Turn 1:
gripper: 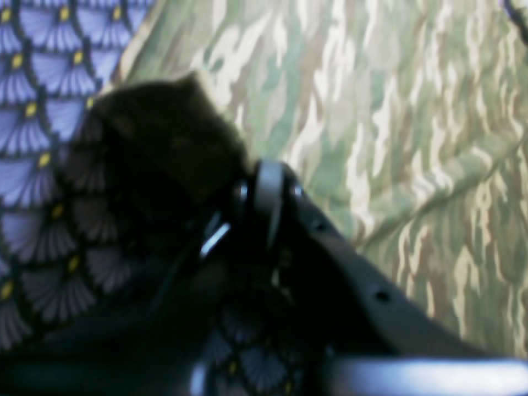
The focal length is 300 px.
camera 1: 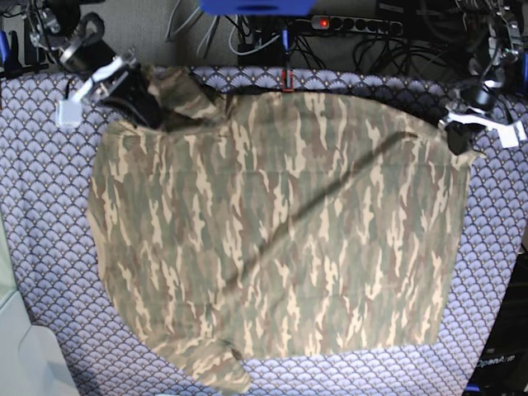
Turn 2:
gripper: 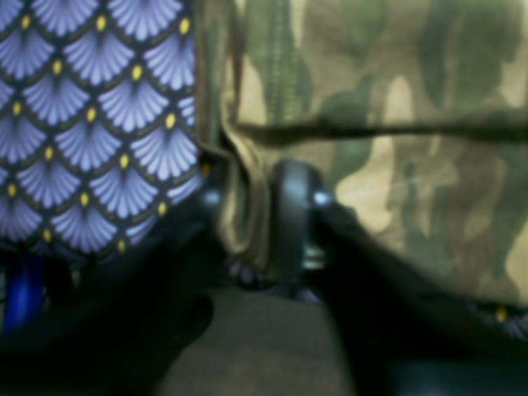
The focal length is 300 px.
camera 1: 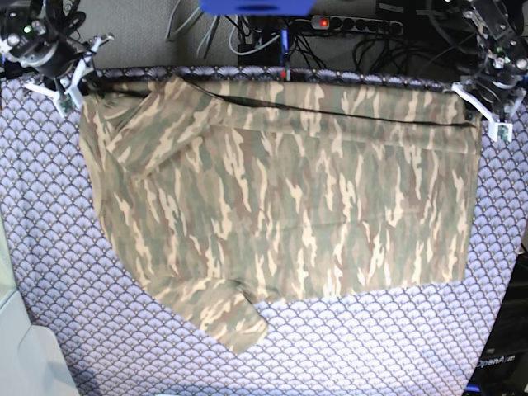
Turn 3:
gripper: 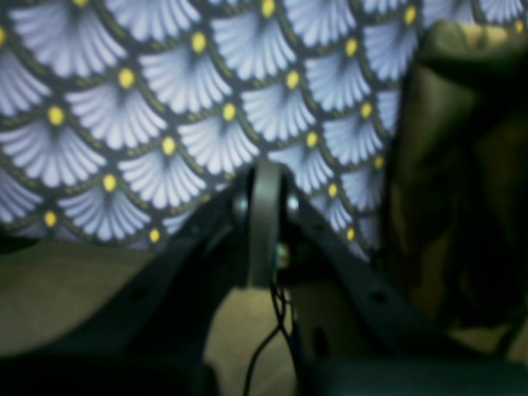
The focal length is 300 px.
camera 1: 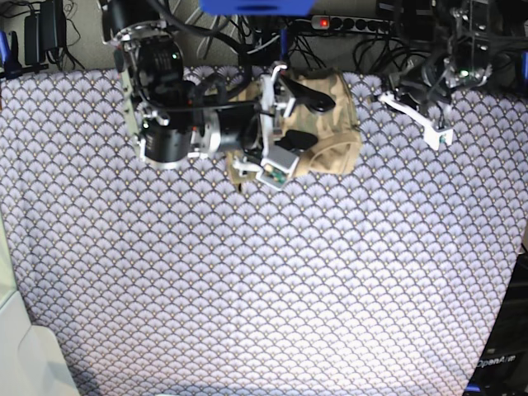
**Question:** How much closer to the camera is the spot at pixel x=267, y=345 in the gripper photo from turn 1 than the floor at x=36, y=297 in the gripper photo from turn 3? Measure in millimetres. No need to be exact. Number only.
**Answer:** 679

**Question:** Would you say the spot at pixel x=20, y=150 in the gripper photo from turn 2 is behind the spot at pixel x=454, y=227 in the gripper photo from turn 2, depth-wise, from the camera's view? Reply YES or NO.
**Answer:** YES.

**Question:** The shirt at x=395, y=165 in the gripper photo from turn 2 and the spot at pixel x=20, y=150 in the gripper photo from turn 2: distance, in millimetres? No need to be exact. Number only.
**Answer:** 167

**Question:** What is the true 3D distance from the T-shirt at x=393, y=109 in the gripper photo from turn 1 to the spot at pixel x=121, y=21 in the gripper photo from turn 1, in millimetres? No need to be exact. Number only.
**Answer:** 232

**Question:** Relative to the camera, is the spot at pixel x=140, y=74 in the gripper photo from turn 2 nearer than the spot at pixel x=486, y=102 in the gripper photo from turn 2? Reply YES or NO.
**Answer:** NO.

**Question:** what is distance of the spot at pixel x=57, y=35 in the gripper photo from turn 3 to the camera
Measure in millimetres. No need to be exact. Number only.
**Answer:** 98

